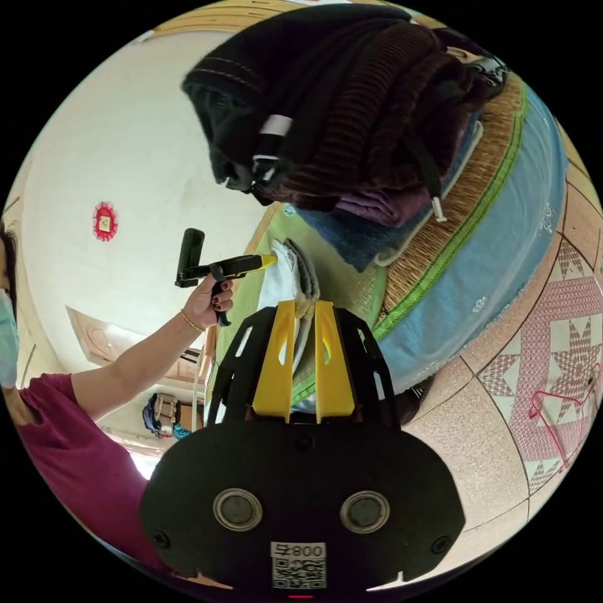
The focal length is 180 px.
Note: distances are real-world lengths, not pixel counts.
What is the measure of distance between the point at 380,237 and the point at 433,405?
850 mm

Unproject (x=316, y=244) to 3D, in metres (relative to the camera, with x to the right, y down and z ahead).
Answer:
(0.032, -0.161, 0.432)

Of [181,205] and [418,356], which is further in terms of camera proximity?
[181,205]

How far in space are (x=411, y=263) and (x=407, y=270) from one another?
1.1 cm

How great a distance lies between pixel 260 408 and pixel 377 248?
0.202m

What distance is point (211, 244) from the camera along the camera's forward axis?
1.167m

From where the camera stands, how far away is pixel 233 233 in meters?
1.172

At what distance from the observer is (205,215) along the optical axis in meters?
1.019

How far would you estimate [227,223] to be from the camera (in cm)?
110.8

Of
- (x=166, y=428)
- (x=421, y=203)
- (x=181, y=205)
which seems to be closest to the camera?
(x=421, y=203)

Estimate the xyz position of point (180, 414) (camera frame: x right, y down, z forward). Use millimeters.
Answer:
(-2059, 1789, 2183)

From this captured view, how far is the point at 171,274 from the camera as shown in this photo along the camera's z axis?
117.9 centimetres

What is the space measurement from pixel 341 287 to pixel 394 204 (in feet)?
0.618

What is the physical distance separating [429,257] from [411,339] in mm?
120

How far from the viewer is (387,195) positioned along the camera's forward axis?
149 mm

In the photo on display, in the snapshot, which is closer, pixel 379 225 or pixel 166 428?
pixel 379 225

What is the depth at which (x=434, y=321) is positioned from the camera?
21.4cm

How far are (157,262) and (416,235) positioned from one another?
1.592 meters

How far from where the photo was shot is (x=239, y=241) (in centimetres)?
122.6

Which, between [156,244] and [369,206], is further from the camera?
[156,244]

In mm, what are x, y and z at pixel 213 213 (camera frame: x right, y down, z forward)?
(-626, -646, 1031)

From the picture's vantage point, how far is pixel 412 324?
223 millimetres

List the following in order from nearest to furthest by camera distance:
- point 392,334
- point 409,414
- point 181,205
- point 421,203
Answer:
point 421,203 → point 392,334 → point 409,414 → point 181,205
